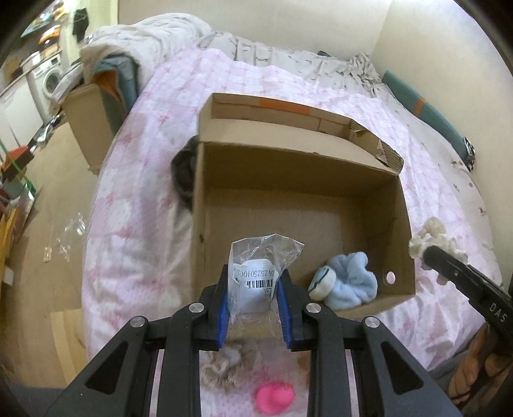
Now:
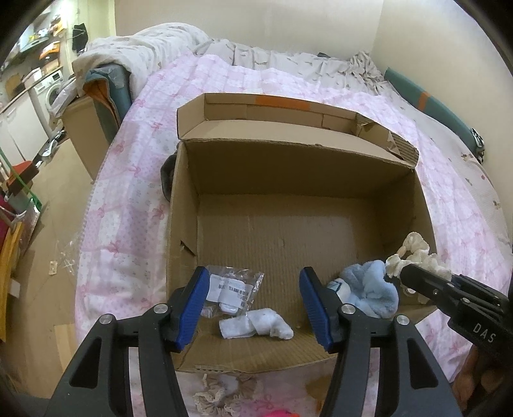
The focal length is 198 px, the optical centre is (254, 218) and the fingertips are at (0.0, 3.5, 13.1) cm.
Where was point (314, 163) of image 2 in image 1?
[311, 166]
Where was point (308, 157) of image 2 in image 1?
[306, 163]
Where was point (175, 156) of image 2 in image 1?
[189, 153]
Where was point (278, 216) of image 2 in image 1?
[277, 209]
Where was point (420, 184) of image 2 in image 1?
[403, 190]
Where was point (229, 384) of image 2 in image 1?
[232, 356]
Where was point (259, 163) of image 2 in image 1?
[265, 164]
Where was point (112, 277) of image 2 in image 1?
[123, 261]
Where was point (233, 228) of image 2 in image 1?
[237, 219]
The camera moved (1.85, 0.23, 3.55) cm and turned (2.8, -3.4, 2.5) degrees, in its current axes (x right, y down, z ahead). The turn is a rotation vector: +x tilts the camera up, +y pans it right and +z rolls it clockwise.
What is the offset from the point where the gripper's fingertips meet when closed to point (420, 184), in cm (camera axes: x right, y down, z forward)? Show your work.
Match in image 1: (403, 190)
Lens distortion: too large to triangulate
Estimated depth ≈ 18.1 cm
Right of the camera ≈ 21.0 cm
Down from the camera ≈ -4.2 cm
From the fingertips = (right, down, depth) - fingertips = (21.0, -4.2, 18.1) - (0.0, 3.5, 13.1) = (21.0, -7.7, 5.0) cm
If I closed now, would that point be between the fingertips? no
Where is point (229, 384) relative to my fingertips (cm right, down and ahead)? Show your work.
Match in image 1: (232, 356)
Lens distortion: too large to triangulate
Estimated depth ≈ 14.9 cm
Right of the camera ≈ -2.6 cm
Down from the camera ≈ 17.1 cm
From the fingertips = (right, down, depth) - fingertips = (-2.6, 17.1, 14.9) - (0.0, 3.5, 13.1) = (-2.6, 13.6, 1.8) cm
If I closed now, would that point be between the fingertips? no
